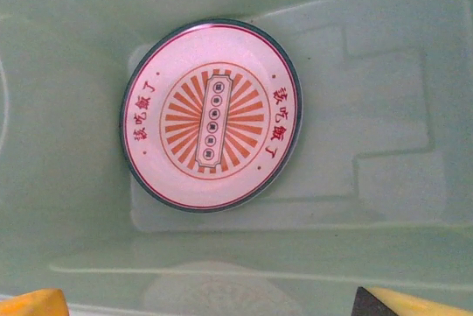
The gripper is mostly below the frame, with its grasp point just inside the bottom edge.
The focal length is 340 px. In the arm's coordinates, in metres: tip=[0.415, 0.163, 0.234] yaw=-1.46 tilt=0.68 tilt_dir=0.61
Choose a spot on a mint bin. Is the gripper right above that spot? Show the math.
Mint bin: pixel (60, 96)
Where the gripper would land: (296, 250)
Error right in the picture: about -0.173 m
Error up in the picture: about 0.126 m
Picture right, in the arm's axes = (cos(yaw), sin(yaw)) = (cos(-1.46), sin(-1.46)) = (0.111, -0.994)
Picture up, in the arm's axes = (-sin(yaw), cos(yaw)) = (0.994, 0.111)
Move = error right * picture right + error up * picture up = -0.173 * (0.111, -0.994) + 0.126 * (0.994, 0.111) = (0.106, 0.186) m
New position = tip + move = (0.415, 0.163) + (0.106, 0.186) = (0.521, 0.349) m
Length of the move = sqrt(0.106^2 + 0.186^2) = 0.214 m
Lined up (within 0.02 m)? 0.214 >= 0.02, so no
